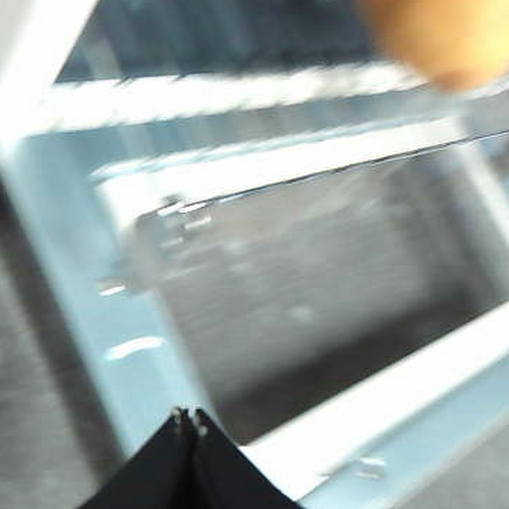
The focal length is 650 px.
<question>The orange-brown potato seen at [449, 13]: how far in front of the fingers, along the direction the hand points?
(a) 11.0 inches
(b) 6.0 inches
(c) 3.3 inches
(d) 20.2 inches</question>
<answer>(b) 6.0 inches</answer>
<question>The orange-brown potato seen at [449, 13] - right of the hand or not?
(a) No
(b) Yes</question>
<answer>(b) Yes</answer>
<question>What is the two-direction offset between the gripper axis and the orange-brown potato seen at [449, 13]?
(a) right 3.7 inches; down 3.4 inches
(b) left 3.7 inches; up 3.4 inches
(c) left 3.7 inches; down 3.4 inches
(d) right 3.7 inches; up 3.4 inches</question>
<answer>(d) right 3.7 inches; up 3.4 inches</answer>
